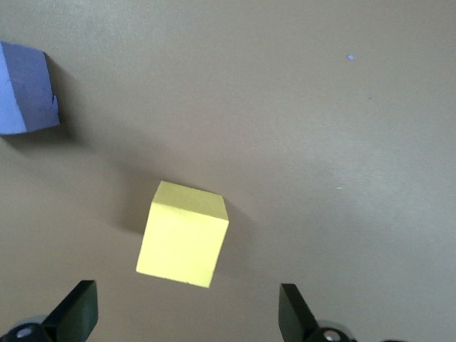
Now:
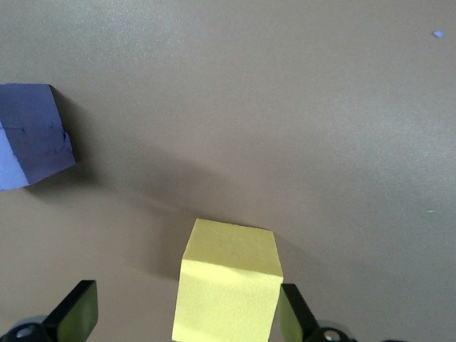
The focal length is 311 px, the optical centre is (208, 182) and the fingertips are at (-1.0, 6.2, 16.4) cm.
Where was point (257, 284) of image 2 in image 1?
[209, 225]
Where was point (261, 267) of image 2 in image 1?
[212, 213]
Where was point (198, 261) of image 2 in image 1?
[164, 204]
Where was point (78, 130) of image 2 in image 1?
[64, 95]
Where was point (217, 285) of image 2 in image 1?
[177, 225]
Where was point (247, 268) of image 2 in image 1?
[202, 213]
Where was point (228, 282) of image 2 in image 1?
[186, 223]
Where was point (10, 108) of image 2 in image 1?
[16, 65]
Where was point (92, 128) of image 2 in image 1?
[78, 95]
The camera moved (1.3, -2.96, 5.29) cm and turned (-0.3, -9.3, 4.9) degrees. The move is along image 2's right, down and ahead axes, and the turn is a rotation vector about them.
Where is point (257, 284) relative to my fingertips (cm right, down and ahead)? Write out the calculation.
In image 1: (209, 225)
Lens distortion: small
With the camera's turn undone = (209, 225) rotated by (0.3, 9.3, -4.9) degrees = (264, 222)
Parallax in y = 222 − 284 = -62 px
Pixels from centre = 222 − 182 = 40 px
Depth = (focal length × move down − pixels from centre × move ahead) / parallax = (311 × (-2.96) − 40 × 5.29) / (-62) = (-920.56 − 211.6) / (-62) = -1132.16 / (-62) = 18.3 cm
Right of the camera = (x − centre x) × depth / focal length = (257 − 208) × 18.3 / 311 = 2.9 cm
Down from the camera = (y − centre y) × depth / focal length = (284 − 182) × 18.3 / 311 = 6.0 cm
From the fingertips = (right, down, depth) − fingertips = (2.9, 6.0, 18.3) − (-1.0, 6.2, 16.4) = (3.9, -0.2, 1.9) cm
Between the fingers? no
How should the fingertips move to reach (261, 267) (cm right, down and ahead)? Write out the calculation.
In image 1: (212, 213)
Lens distortion: small
With the camera's turn undone = (212, 213) rotated by (0.3, 9.3, -4.9) degrees = (266, 209)
Parallax in y = 209 − 267 = -58 px
Pixels from centre = 209 − 182 = 27 px
Depth = (focal length × move down − pixels from centre × move ahead) / parallax = (311 × (-2.96) − 27 × 5.29) / (-58) = (-920.56 − 142.83) / (-58) = -1063.39 / (-58) = 18.3 cm
Right of the camera = (x − centre x) × depth / focal length = (261 − 208) × 18.3 / 311 = 3.1 cm
Down from the camera = (y − centre y) × depth / focal length = (267 − 182) × 18.3 / 311 = 5.0 cm
From the fingertips = (right, down, depth) − fingertips = (3.1, 5.0, 18.3) − (-1.0, 6.2, 16.4) = (4.1, -1.2, 1.9) cm
Between the fingers? no
